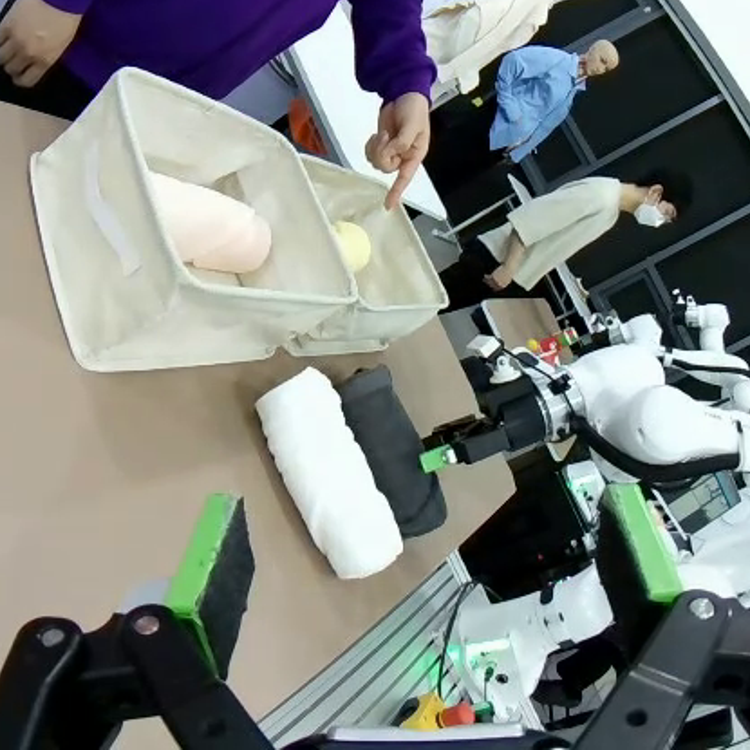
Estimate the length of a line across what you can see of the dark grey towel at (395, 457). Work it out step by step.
Actual size ≈ 20.0 cm
Endpoints: (358, 375), (428, 529)
Size in the image = √((428 − 358)² + (529 − 375)²) = 169 px
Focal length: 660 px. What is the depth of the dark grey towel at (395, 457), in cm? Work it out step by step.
Depth = focal length × actual size ÷ size in the image = 660 × 20.0 ÷ 169 = 78.1 cm
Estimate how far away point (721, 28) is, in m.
3.783
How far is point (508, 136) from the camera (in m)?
3.129
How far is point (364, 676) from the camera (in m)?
0.809
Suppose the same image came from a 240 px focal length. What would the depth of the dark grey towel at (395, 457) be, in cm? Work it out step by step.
Depth = focal length × actual size ÷ size in the image = 240 × 20.0 ÷ 169 = 28.4 cm
